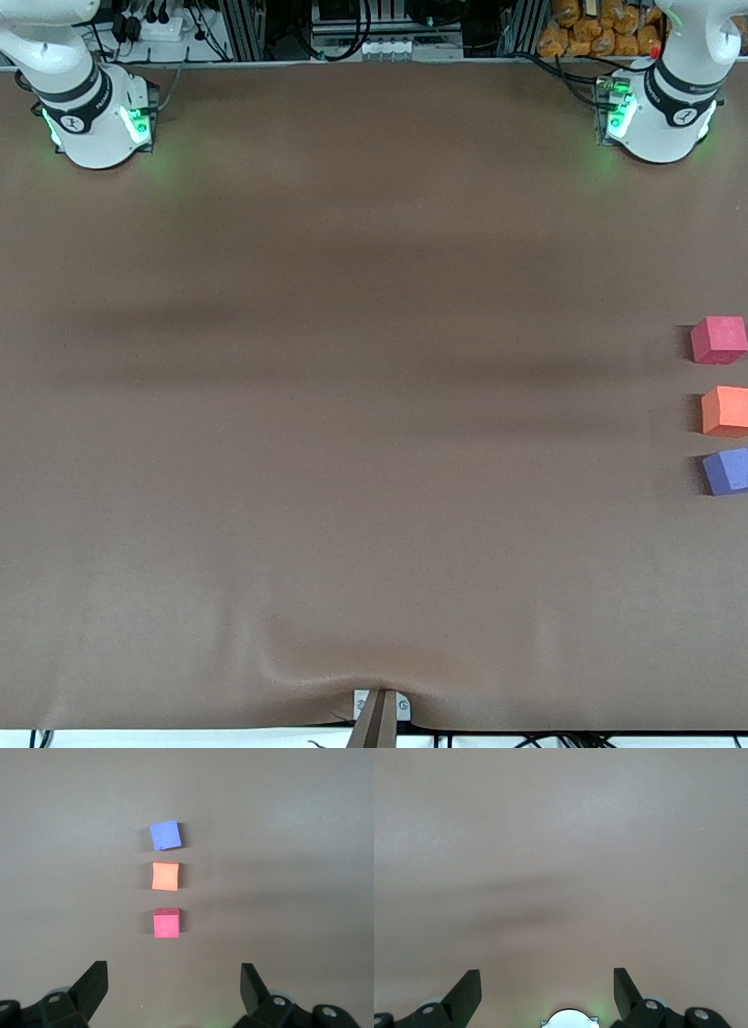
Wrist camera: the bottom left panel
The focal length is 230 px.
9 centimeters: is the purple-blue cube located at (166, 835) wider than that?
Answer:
no
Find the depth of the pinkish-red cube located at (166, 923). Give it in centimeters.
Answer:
About 55.7 centimeters.
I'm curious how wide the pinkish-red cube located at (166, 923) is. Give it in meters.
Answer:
0.063 meters, roughly.
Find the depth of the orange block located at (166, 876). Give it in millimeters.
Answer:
Its depth is about 544 millimeters.
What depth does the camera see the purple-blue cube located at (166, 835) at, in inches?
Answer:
20.3 inches, roughly.
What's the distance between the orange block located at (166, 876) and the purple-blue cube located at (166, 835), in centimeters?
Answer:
roughly 9.6 centimeters
